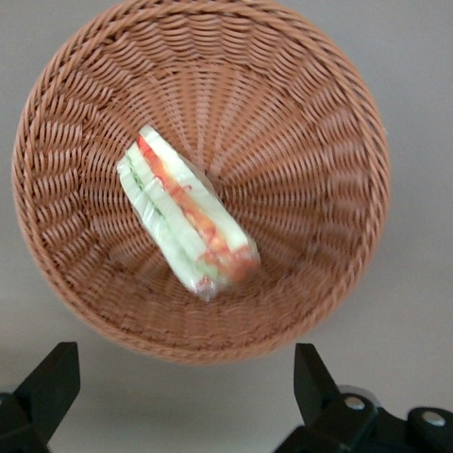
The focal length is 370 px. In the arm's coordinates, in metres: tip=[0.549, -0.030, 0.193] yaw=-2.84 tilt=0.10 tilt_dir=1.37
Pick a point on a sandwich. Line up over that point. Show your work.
Sandwich: at (187, 214)
Where the gripper would land: (201, 289)
Error right in the picture ≈ -0.011 m
Error up in the picture ≈ 0.043 m
Picture right, in the arm's axes = (cos(yaw), sin(yaw)) = (cos(-2.84), sin(-2.84)) = (-0.955, -0.297)
Picture up, in the arm's axes = (-sin(yaw), cos(yaw)) = (0.297, -0.955)
Move = error right × picture right + error up × picture up = -0.011 × (-0.955, -0.297) + 0.043 × (0.297, -0.955) = (0.023, -0.038) m
Goal = tip + move = (0.549, -0.030) + (0.023, -0.038) = (0.572, -0.068) m
Length of the move = √(0.023² + (-0.038)²) = 0.044 m
Lined up to begin with (within 0.02 m)? 0.044 ≥ 0.02, so no
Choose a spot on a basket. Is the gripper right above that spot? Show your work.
Basket: at (327, 113)
Where the gripper would land: (201, 289)
Error right in the picture ≈ 0.095 m
Error up in the picture ≈ 0.109 m
Picture right, in the arm's axes = (cos(yaw), sin(yaw)) = (cos(-2.84), sin(-2.84)) = (-0.955, -0.297)
Picture up, in the arm's axes = (-sin(yaw), cos(yaw)) = (0.297, -0.955)
Move = error right × picture right + error up × picture up = 0.095 × (-0.955, -0.297) + 0.109 × (0.297, -0.955) = (-0.058, -0.132) m
Goal = tip + move = (0.549, -0.030) + (-0.058, -0.132) = (0.491, -0.162) m
Length of the move = √((-0.058)² + (-0.132)²) = 0.144 m
Lined up (within 0.02 m)? 0.144 ≥ 0.02, so no
